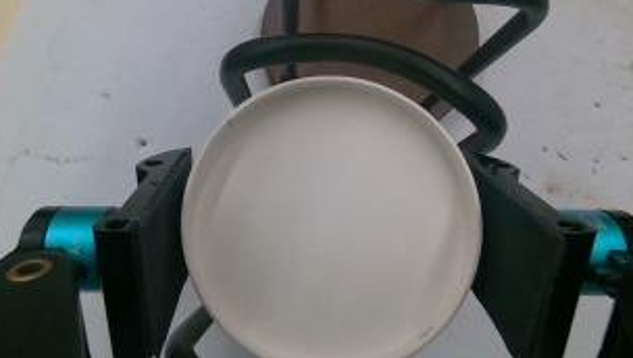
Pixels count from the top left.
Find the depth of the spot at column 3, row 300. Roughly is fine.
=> 57 millimetres.
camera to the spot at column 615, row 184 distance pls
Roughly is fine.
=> 232 millimetres.
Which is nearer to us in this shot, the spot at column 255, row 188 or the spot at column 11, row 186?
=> The spot at column 255, row 188.
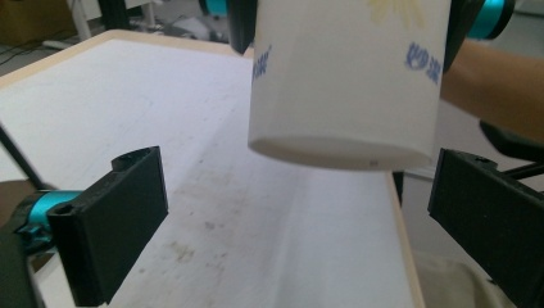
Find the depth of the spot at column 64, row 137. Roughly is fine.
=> 305 millimetres.
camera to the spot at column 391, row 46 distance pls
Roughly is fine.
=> 66 millimetres.
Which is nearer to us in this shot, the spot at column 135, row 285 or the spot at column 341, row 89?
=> The spot at column 341, row 89.
